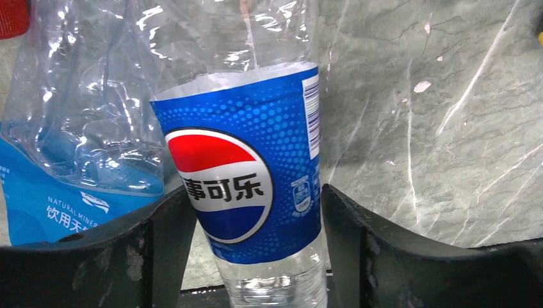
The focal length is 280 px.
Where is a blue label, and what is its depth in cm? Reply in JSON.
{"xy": [240, 131], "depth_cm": 9.3}
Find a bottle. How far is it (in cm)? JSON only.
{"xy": [234, 95], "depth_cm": 8.9}
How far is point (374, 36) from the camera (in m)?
0.131
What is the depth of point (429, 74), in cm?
14.1
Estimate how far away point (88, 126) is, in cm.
11.8
